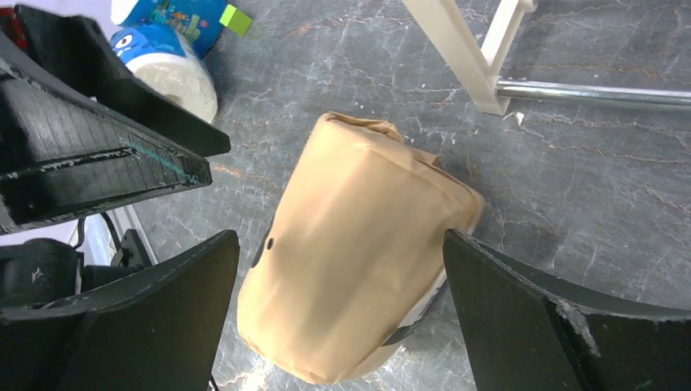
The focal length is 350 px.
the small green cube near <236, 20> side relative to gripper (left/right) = left
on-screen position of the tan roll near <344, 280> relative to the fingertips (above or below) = below
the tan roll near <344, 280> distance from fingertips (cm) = 1.9
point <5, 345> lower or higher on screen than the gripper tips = lower
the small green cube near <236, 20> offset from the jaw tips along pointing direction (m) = 0.348
